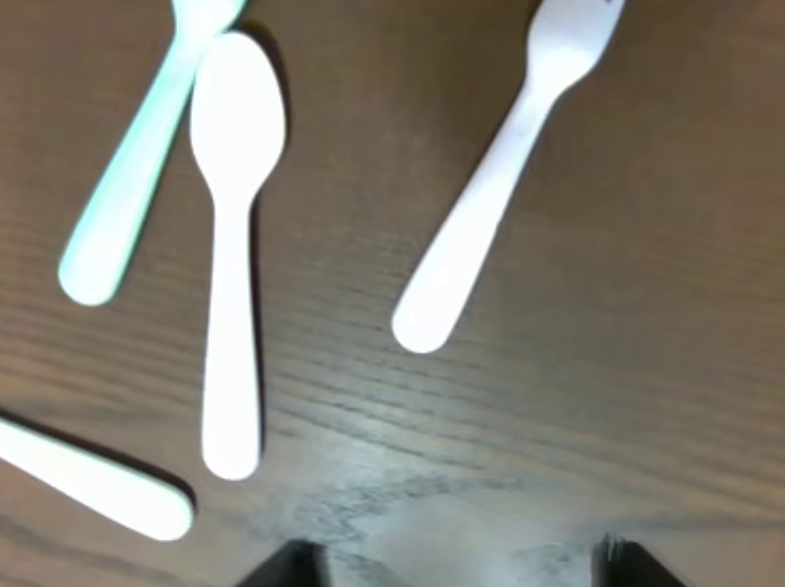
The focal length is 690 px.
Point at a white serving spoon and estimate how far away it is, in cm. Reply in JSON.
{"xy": [239, 126], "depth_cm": 23.9}
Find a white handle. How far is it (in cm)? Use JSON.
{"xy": [115, 490], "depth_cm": 26.7}
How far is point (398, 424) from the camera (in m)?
0.27
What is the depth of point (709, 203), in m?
0.25
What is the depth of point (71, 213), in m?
0.25
